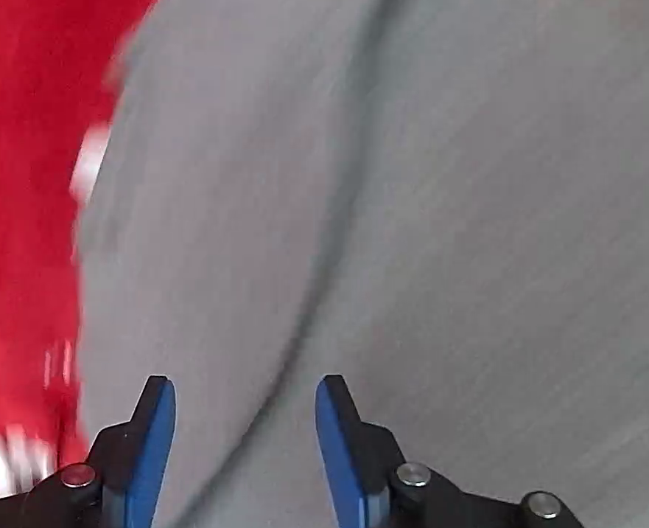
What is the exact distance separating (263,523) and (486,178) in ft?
0.58

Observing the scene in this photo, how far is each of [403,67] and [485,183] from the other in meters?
0.04

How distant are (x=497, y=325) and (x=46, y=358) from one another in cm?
43.3

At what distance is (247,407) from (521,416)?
122 millimetres

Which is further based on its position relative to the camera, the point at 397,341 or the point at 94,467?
the point at 397,341

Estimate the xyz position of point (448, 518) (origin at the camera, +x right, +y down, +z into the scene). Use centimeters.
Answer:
(2.3, 4.2, 6.6)

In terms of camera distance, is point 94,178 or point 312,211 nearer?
point 312,211

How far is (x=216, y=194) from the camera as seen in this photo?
0.19 m

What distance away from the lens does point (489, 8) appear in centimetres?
9.6

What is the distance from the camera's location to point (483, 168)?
0.11 metres

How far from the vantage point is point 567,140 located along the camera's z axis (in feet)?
0.29

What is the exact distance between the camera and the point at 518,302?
0.341ft

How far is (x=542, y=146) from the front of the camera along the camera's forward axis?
0.10 metres

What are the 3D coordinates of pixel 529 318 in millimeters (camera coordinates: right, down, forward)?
(50, 13, 102)

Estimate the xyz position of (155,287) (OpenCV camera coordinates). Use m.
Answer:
(-0.094, 0.013, 0.240)

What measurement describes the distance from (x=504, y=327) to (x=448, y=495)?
48 millimetres

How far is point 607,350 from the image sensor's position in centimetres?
8.8

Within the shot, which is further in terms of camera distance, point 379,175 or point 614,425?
point 379,175

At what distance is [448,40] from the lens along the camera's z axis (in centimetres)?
10.6

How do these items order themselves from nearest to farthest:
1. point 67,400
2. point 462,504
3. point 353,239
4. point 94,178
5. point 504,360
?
point 462,504 < point 504,360 < point 353,239 < point 94,178 < point 67,400

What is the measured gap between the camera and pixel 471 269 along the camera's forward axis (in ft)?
0.37

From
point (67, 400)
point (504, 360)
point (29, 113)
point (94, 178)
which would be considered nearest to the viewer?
point (504, 360)

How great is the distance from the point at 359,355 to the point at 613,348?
0.08 meters
